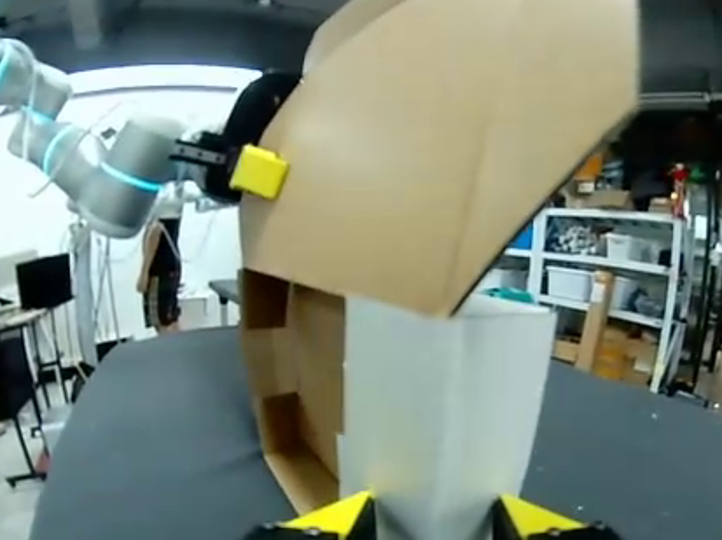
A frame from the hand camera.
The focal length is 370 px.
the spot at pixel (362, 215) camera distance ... 0.117 m
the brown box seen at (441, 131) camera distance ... 0.094 m
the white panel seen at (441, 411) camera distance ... 0.076 m
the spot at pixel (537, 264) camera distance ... 2.684 m
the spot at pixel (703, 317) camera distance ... 1.665 m
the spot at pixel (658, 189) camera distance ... 1.799 m
